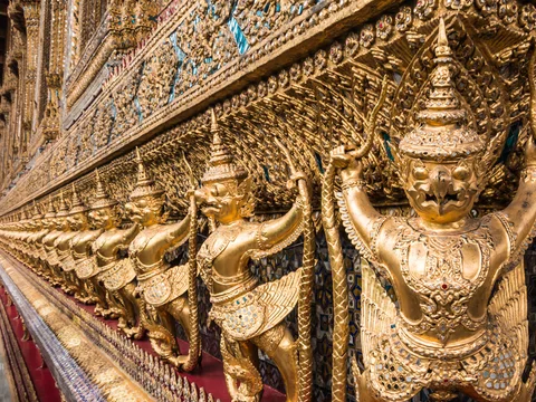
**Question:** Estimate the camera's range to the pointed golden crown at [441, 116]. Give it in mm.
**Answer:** 1707 millimetres.

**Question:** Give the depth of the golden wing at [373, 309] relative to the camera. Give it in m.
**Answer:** 1.96 metres.

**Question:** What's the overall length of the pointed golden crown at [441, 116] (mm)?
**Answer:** 296 millimetres.

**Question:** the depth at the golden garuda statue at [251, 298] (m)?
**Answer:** 2.34 metres.

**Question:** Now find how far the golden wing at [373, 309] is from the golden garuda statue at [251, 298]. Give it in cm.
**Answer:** 50 centimetres.

